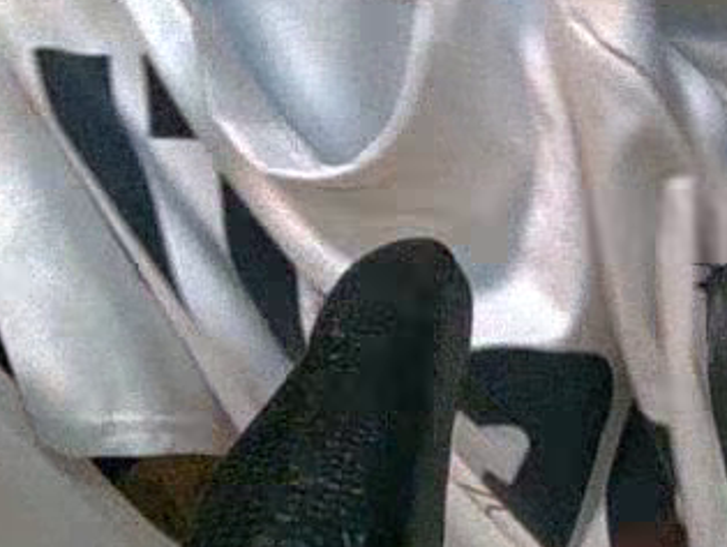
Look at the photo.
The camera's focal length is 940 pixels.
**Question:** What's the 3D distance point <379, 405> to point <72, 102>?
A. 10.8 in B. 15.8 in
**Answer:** A

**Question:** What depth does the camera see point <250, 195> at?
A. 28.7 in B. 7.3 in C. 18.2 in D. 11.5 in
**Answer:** D

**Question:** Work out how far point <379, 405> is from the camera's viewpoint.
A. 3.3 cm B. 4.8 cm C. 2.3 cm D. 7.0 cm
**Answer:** D

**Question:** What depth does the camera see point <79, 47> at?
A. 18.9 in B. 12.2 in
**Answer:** B

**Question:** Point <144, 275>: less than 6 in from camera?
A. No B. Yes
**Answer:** A

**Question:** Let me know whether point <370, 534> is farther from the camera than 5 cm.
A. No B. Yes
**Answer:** B

